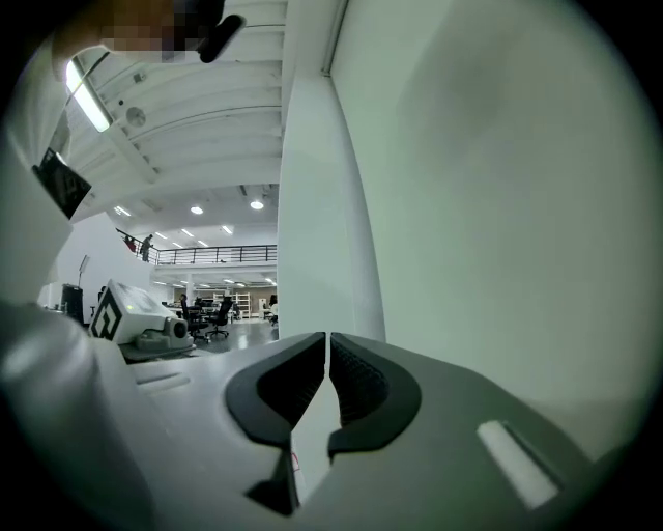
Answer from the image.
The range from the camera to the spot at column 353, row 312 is 0.268 meters.
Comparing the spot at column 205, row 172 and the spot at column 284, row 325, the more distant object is the spot at column 205, row 172.
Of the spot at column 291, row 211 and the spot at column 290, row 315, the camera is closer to the spot at column 290, row 315.
